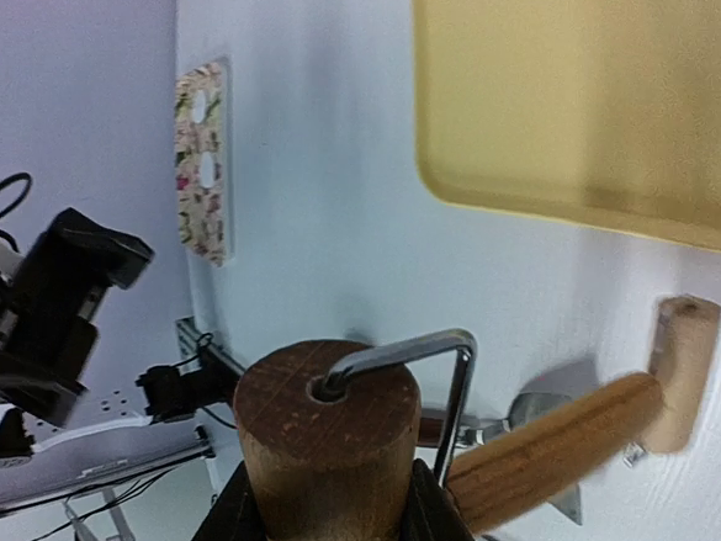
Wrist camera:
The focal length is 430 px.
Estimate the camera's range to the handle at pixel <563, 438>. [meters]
0.104 meters.

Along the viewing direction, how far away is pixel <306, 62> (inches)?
15.1 inches.

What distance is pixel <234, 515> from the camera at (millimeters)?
65 millimeters.

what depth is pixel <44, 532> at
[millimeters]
647 millimeters.

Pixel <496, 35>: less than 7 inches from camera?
Nope.

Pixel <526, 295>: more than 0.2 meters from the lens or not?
Yep.

